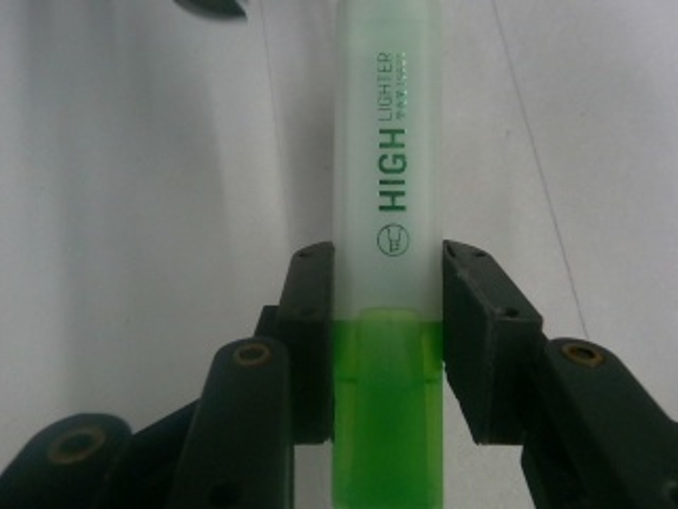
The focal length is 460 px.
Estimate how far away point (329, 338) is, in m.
0.074
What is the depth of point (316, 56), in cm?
17.6
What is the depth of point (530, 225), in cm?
16.0
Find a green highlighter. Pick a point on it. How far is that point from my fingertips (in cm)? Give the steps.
Where the fingertips would meet: at (383, 280), depth: about 11.2 cm
Green highlighter: at (386, 474), depth: about 7.8 cm
Ahead = object depth - fingertip depth = 7.8 - 11.2 = -3.4 cm
Right of the fingertips: about -0.2 cm
Down from the fingertips: about 3.1 cm
Straight-line distance = sqrt(ahead^2 + right^2 + down^2) = sqrt((-3.4)^2 + (-0.2)^2 + 3.1^2) = 4.6 cm
